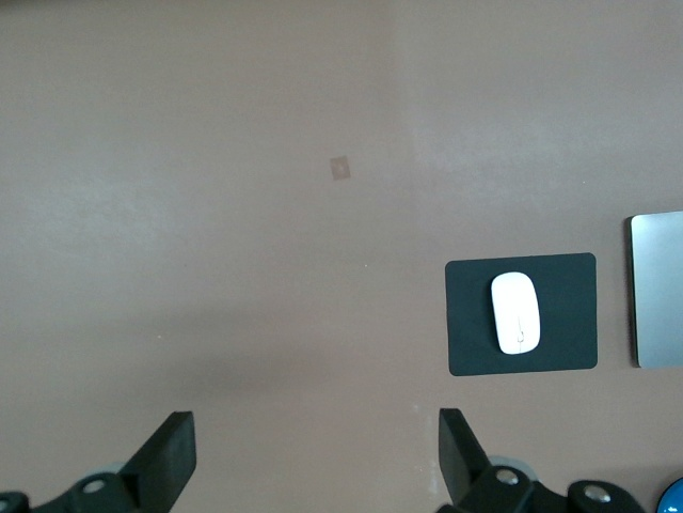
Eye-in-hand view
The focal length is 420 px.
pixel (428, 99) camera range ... 544mm.
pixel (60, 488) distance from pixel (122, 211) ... 421mm.
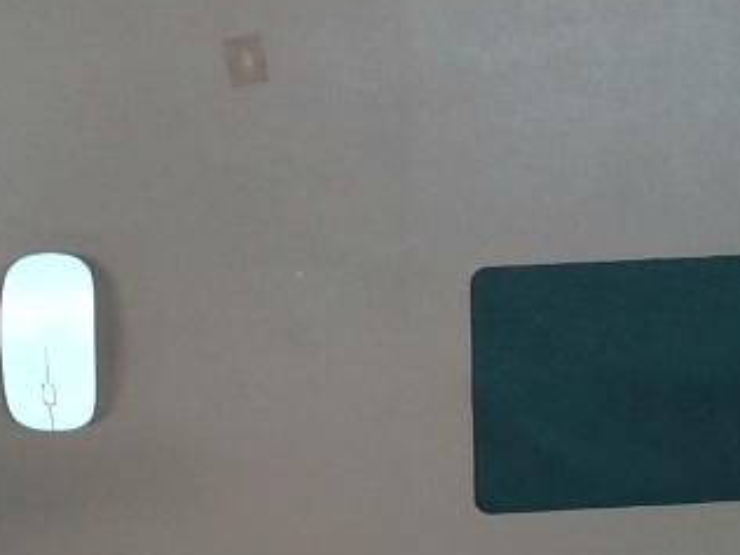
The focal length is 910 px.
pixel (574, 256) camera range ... 590mm.
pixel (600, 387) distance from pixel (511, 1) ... 249mm.
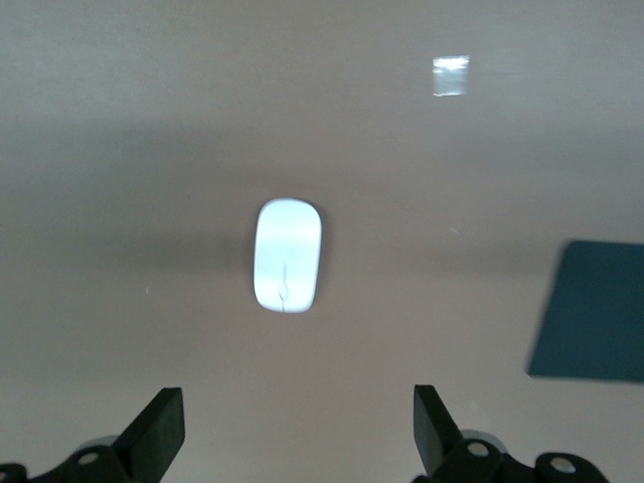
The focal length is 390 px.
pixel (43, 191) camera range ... 355mm.
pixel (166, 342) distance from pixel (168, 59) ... 277mm.
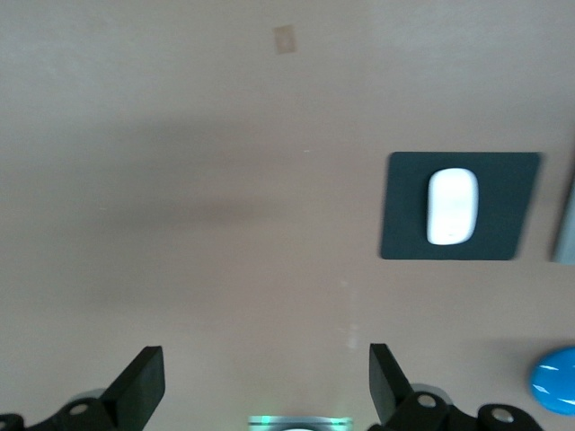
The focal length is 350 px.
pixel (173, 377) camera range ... 633mm.
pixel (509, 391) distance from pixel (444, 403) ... 676mm.
